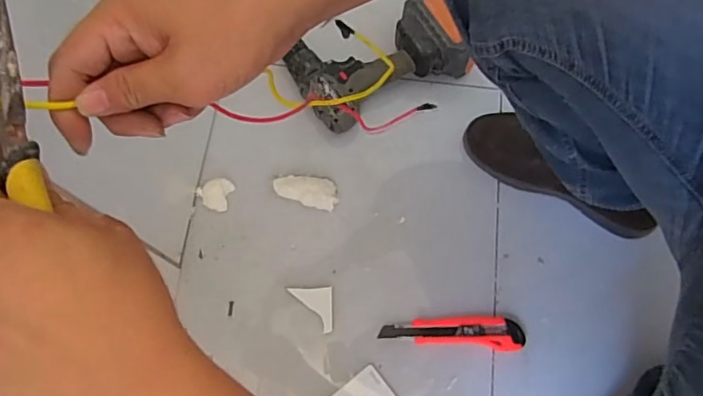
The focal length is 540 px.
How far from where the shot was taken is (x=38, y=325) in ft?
0.714

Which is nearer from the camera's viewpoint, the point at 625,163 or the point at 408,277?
the point at 625,163

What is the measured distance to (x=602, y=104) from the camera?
0.428 meters

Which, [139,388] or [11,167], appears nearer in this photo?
[139,388]

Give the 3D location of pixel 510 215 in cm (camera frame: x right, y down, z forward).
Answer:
(21.6, 2.5, 73.2)

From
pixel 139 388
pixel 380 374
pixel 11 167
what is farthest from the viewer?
pixel 380 374

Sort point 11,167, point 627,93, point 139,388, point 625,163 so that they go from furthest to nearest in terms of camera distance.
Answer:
point 625,163, point 627,93, point 11,167, point 139,388

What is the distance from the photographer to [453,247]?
28.57 inches

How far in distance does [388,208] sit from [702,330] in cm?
41.3

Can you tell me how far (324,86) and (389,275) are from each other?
271 mm

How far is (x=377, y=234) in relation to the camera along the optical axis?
727 millimetres

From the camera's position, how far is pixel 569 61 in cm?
40.7

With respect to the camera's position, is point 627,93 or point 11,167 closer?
point 11,167

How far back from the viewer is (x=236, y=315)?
26.94 inches

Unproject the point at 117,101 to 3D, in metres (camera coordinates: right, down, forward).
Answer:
(-0.125, -0.051, 0.287)

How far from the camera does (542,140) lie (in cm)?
59.5

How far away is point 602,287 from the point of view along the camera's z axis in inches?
27.67

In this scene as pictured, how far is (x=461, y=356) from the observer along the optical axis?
26.74 inches

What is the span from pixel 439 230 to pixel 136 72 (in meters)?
0.517

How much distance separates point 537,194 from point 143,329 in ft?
2.014

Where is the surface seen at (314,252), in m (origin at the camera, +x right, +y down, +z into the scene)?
(-0.050, 0.073, 0.716)

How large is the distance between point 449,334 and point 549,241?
0.189m

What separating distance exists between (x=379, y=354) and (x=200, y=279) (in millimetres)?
249
